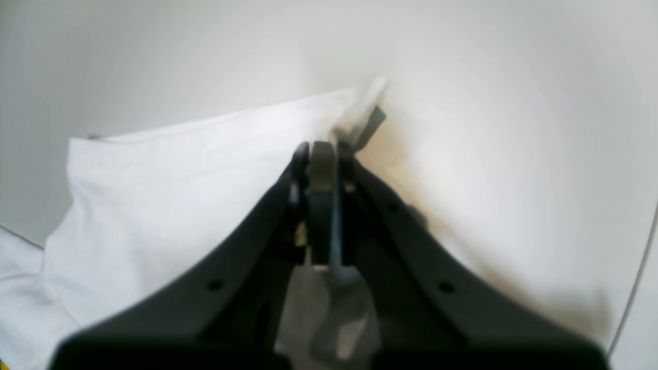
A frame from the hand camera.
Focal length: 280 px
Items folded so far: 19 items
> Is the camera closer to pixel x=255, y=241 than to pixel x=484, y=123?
Yes.
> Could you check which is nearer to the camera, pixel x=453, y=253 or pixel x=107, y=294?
pixel x=453, y=253
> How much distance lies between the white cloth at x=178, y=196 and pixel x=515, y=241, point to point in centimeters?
16.0
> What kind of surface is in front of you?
A plain, pale, smooth surface
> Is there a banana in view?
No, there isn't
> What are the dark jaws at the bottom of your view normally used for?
They are used for gripping and holding objects.
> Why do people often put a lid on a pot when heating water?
A lid keeps the heat in, so the water boils sooner.
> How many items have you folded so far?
19 items
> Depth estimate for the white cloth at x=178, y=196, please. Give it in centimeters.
15.3
